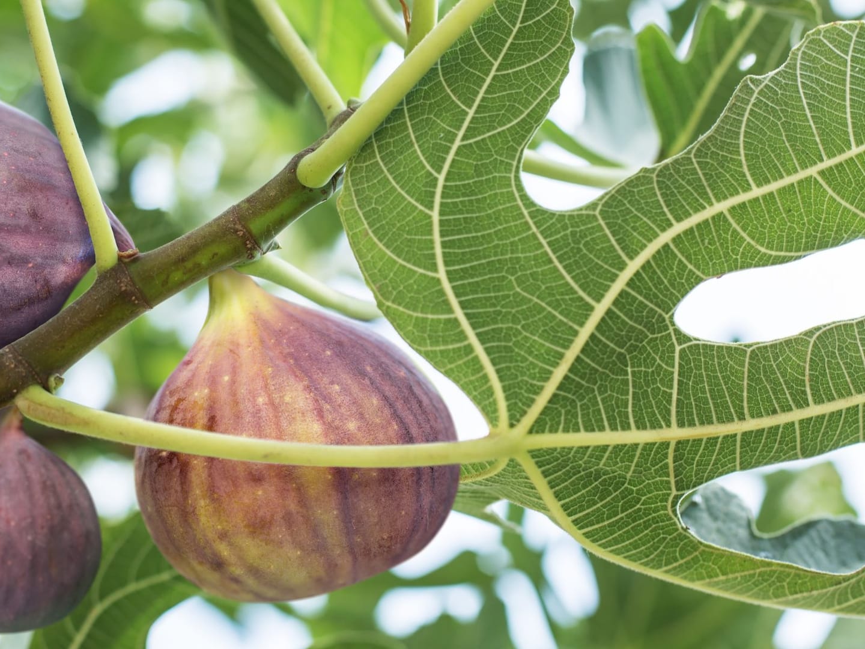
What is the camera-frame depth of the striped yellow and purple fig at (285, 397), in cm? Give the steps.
Opposite edges: (156, 392), (441, 528)
Real span parallel to the image plane: about 4.5 cm
Apparent span = sqrt((441 - 156)^2 + (528 - 392)^2) = 316 px
Focal length: about 2980 px
Depth = focal length * real span / apparent span = 2980 * 4.5 / 316 = 42.4 cm
